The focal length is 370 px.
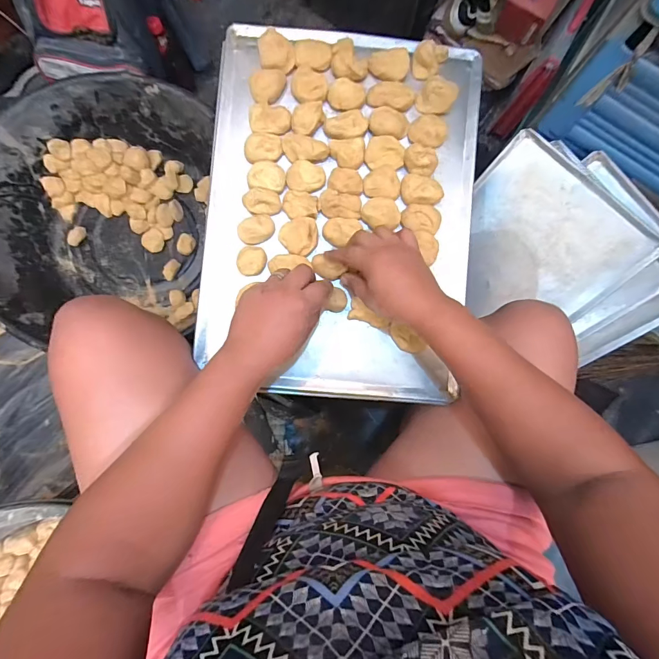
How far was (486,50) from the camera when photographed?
85.0cm

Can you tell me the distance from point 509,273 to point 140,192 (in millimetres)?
833

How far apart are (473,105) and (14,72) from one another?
3.280 feet

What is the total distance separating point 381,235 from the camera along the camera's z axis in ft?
1.362

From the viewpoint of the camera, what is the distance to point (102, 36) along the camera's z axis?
2.418ft

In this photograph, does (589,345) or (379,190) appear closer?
(379,190)

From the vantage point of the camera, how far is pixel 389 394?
46.0 cm

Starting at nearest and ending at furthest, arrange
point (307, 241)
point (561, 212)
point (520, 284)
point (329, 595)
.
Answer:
point (329, 595) < point (307, 241) < point (561, 212) < point (520, 284)

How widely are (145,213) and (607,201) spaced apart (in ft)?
3.050

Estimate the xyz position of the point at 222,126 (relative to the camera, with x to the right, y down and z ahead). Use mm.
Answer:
(-134, -253, 462)

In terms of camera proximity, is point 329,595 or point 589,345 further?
point 589,345

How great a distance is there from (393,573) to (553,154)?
2.443 ft

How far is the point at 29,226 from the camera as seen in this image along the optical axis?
2.607 feet

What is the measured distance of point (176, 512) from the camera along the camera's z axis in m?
0.294

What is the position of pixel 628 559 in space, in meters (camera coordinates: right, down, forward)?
(0.199, 0.153, 0.247)

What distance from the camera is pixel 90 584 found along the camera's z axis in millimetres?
250

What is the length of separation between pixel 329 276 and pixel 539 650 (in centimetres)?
36.5

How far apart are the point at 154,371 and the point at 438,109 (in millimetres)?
460

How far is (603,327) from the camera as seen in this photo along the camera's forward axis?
73.1 cm

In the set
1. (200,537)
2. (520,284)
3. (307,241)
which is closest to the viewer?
(200,537)

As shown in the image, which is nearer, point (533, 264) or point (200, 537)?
point (200, 537)

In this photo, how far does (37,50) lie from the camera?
0.703 metres

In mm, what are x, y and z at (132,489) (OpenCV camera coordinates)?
(-154, 126, 291)
